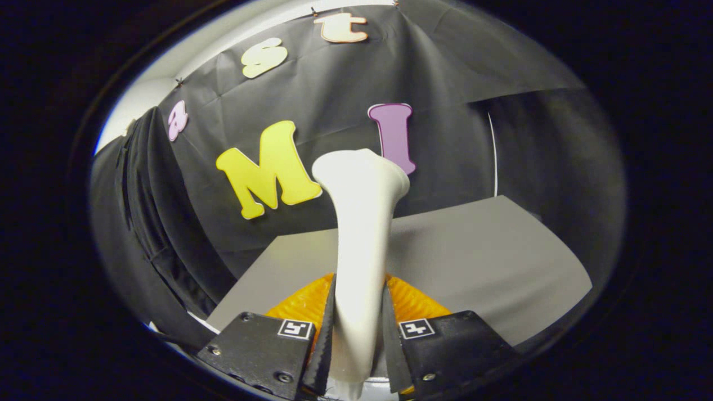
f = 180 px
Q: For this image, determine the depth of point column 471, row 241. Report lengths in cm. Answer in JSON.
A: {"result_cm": 19.9}
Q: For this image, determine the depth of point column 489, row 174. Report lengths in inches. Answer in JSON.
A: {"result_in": 18.9}
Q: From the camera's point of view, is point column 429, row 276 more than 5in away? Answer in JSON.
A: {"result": true}
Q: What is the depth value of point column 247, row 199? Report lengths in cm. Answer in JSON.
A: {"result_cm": 59.5}
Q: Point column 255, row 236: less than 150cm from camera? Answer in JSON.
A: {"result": true}
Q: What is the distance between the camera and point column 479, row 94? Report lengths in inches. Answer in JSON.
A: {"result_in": 12.7}
